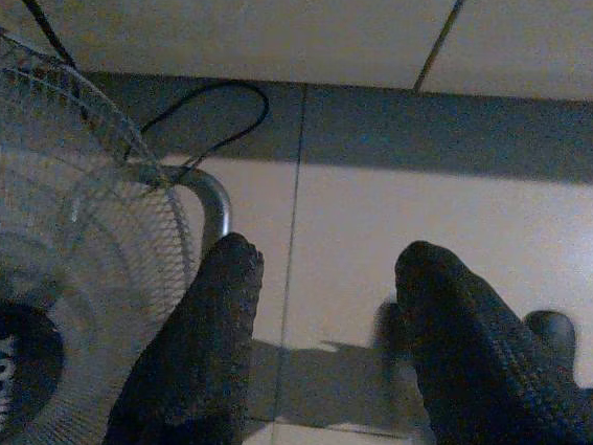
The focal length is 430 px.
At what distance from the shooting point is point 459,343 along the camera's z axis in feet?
0.231

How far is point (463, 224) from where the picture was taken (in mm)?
621

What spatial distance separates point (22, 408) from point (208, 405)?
30.7 cm

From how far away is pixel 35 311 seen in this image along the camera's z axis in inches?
11.96

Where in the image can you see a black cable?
(266, 107)

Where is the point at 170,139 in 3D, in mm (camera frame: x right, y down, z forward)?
(-193, -126, 658)

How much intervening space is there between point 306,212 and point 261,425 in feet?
1.030

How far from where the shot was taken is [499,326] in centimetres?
6.8

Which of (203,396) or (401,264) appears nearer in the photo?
(203,396)

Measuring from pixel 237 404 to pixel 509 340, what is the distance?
0.044m

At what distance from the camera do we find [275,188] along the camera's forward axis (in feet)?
2.105

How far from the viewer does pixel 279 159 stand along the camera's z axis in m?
0.646

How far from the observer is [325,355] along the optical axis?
2.003ft

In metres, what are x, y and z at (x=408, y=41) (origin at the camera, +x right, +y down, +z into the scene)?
(0.121, -0.196, 0.470)

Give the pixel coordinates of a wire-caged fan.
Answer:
(49,295)

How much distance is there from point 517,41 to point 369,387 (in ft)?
1.524

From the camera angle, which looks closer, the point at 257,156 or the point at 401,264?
the point at 401,264

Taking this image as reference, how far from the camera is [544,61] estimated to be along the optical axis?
1.582 feet

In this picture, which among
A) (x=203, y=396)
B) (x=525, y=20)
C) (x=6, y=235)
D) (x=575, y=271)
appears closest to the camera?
(x=203, y=396)
